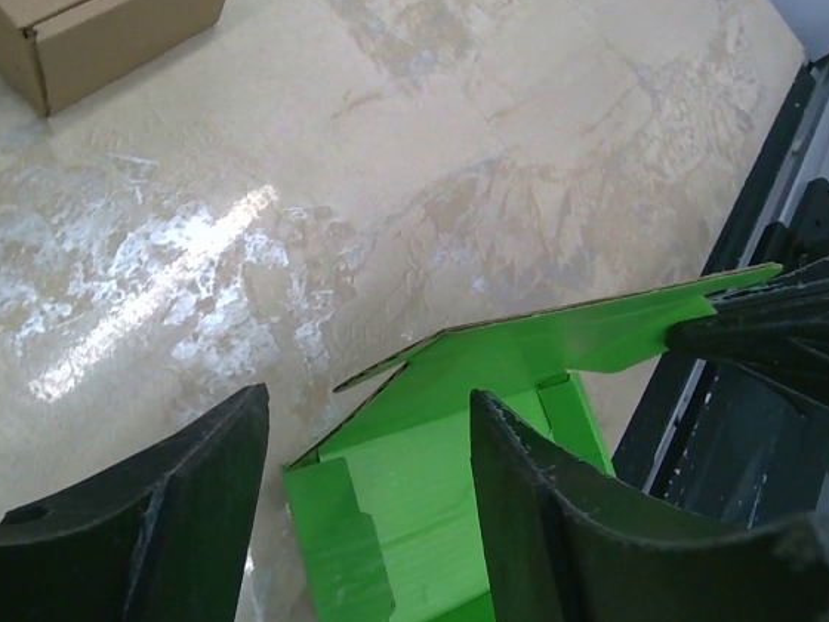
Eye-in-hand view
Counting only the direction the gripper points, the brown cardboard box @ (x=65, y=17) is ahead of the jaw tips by 5 inches.
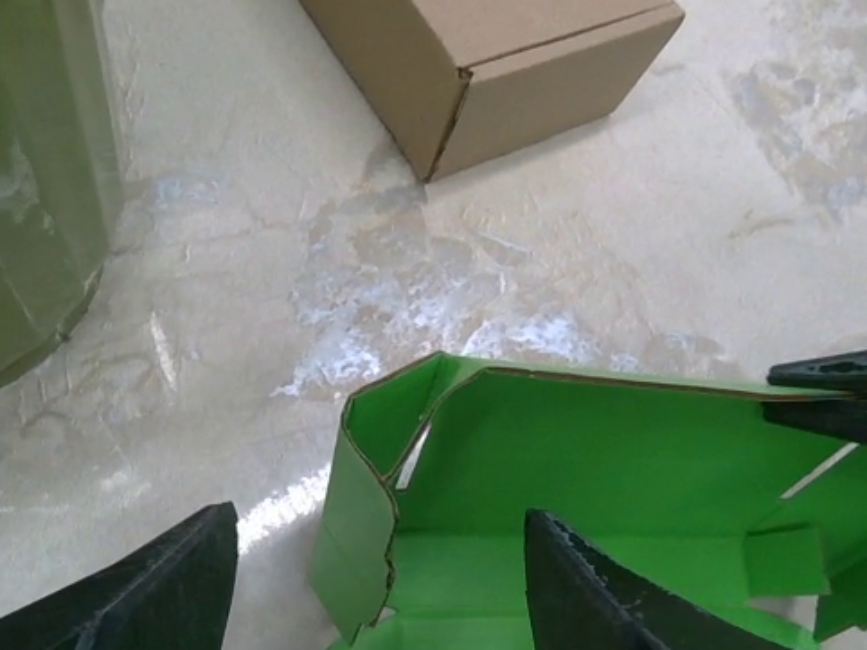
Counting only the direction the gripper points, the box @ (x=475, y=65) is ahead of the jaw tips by 5 inches.
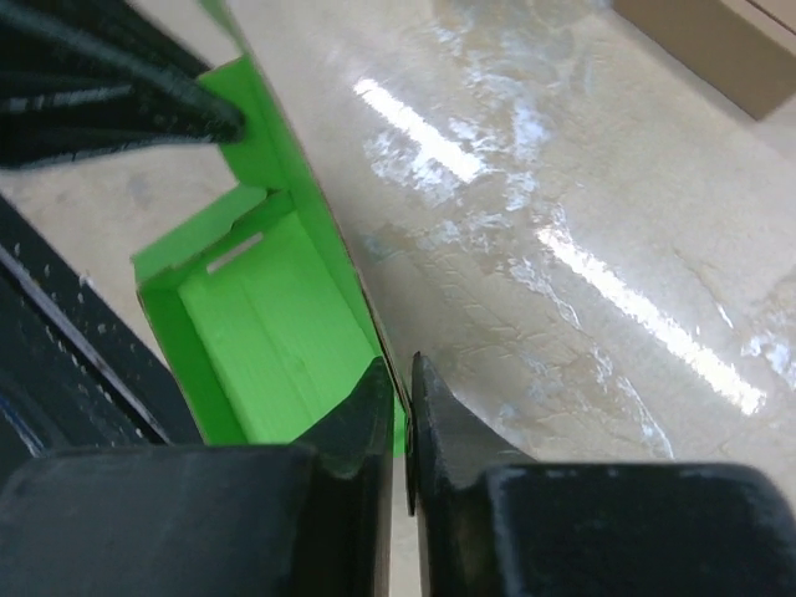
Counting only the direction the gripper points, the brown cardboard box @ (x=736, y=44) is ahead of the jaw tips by 5 inches.
